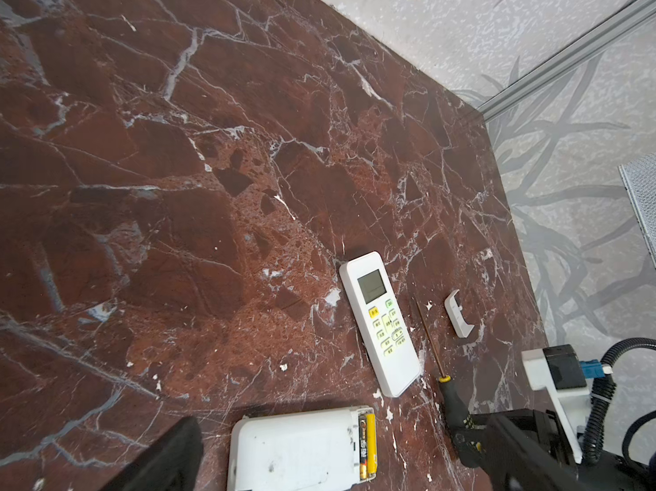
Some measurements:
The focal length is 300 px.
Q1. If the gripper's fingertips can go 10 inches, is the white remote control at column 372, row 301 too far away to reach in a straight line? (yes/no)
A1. no

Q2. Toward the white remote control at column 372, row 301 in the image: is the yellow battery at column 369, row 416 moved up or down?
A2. up

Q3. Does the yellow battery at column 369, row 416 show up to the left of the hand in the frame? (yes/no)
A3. no

